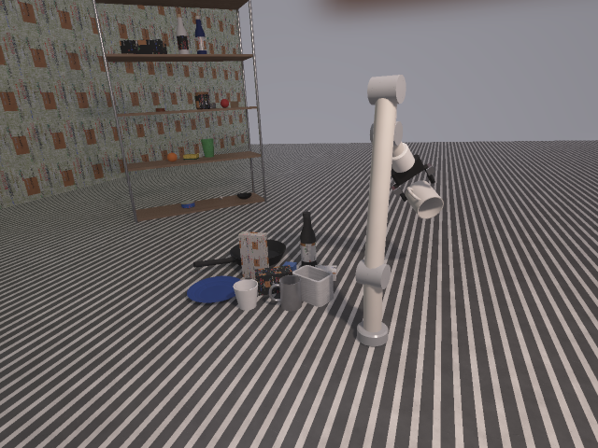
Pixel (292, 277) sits 48 inches from the camera.
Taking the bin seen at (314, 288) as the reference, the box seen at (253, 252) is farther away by 8 inches.
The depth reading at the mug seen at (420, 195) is 47 inches.
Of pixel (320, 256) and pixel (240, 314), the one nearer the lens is pixel (240, 314).
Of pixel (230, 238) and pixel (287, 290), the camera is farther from pixel (230, 238).
